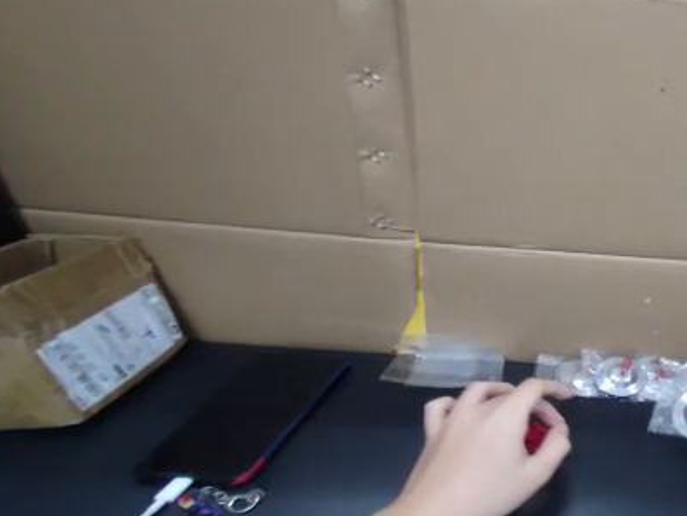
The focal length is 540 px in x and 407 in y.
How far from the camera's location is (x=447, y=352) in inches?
22.81

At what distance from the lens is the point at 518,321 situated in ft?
1.77

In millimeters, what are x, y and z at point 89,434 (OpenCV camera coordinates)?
(-171, 179, 564)

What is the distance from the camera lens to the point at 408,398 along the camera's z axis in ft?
1.77

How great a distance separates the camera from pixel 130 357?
608 mm

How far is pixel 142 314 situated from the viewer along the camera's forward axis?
623mm

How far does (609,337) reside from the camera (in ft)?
1.67

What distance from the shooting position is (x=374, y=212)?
0.51 m

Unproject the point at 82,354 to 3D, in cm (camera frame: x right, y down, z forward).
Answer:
(-17.7, 9.9, 57.5)

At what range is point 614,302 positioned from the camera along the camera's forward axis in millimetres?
484

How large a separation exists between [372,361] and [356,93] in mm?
324

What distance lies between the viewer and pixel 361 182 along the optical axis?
0.49m

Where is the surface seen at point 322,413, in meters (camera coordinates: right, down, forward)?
(-0.016, 0.174, 0.529)
